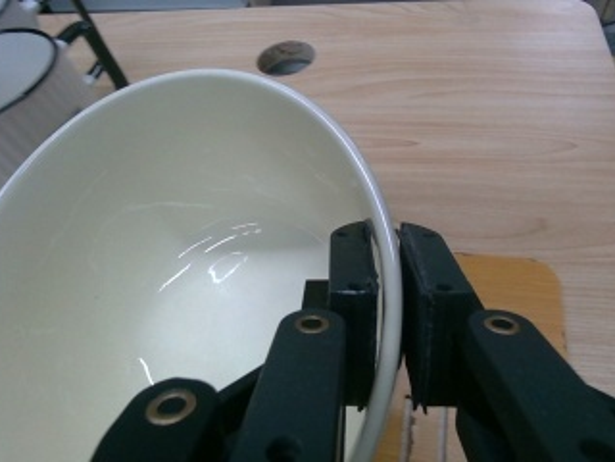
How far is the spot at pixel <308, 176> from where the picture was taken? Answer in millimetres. ~116 mm
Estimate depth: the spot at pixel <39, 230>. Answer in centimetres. ~11.2 cm
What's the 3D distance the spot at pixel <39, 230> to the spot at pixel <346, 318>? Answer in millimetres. ~86 mm
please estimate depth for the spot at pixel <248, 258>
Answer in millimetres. ~149 mm
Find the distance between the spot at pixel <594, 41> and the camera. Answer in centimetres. ~29.5 cm
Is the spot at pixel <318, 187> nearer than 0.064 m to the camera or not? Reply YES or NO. NO
